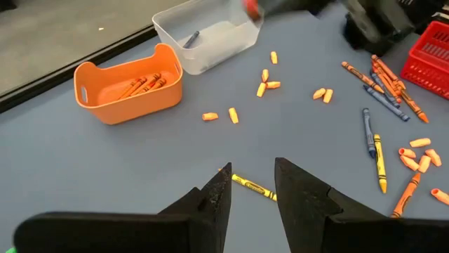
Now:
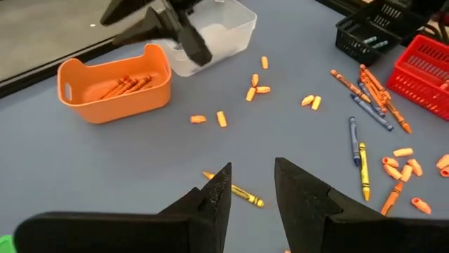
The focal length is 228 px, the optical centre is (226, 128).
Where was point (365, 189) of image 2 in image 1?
[381, 181]
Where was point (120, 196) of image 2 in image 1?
[138, 194]
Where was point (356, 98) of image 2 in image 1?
[369, 89]
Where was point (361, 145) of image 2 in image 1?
[376, 136]
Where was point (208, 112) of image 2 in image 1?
[220, 109]
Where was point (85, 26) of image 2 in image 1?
[94, 30]
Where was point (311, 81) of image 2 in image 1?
[321, 74]
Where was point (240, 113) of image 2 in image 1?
[252, 109]
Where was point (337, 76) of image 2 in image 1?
[349, 67]
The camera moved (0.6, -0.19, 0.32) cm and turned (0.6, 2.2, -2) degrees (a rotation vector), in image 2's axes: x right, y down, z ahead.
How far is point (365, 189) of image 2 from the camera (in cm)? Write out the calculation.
In image 1: (381, 181)
Lens distortion: small
With the camera's turn undone = (381, 181) rotated by (-0.6, -2.2, 2) degrees = (367, 187)
Shift in x = 367 - 365 = 2 px, too small to triangulate
Depth ~ 31.7 cm
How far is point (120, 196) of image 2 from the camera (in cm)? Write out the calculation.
In image 1: (138, 194)
Lens distortion: small
With the camera's turn undone = (138, 194) rotated by (-0.6, -2.2, 2) degrees = (125, 194)
Shift in x = 125 - 120 = 5 px, too small to triangulate
Depth ~ 29.7 cm
